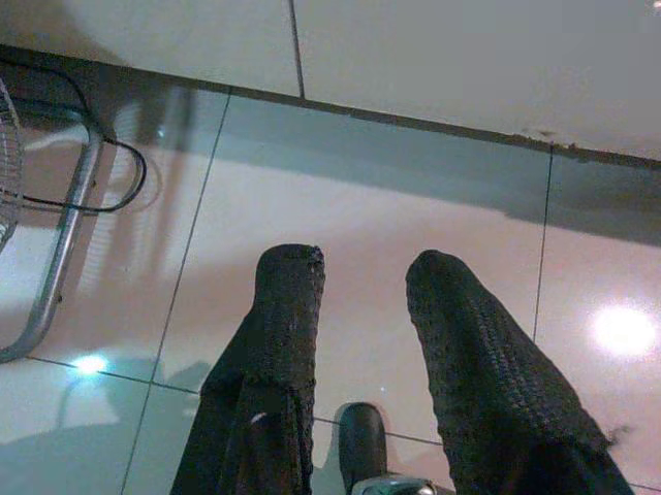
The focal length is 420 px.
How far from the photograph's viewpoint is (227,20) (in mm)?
522

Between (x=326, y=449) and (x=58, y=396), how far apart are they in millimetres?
419

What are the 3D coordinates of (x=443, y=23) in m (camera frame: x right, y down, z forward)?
(0.119, -0.244, 0.453)

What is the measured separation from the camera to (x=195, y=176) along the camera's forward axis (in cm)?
71.1

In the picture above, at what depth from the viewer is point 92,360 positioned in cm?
64.9

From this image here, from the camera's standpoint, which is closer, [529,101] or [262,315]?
[262,315]

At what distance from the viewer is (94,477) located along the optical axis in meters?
0.62

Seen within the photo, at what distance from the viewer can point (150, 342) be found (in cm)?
65.7

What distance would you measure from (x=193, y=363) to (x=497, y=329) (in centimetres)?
65.4

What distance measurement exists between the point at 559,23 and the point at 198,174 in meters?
0.55

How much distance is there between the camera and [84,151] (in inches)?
27.93

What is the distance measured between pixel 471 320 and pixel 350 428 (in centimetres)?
59.6

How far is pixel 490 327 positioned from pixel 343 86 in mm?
581

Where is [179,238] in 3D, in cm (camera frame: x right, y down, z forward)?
(-25.6, -1.3, 69.1)

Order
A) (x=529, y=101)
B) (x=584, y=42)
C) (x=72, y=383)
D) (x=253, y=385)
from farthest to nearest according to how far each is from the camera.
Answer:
(x=72, y=383)
(x=529, y=101)
(x=584, y=42)
(x=253, y=385)

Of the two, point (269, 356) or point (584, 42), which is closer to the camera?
point (269, 356)

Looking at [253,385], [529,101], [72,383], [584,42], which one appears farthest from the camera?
[72,383]

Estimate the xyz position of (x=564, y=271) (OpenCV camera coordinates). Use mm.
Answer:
(374, 40, 679)

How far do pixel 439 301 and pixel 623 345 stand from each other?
0.74m

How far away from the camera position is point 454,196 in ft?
2.30

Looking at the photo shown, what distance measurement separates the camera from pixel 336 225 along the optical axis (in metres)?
0.69

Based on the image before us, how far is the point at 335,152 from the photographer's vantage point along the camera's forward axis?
718 millimetres

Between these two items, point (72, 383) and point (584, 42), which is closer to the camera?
point (584, 42)
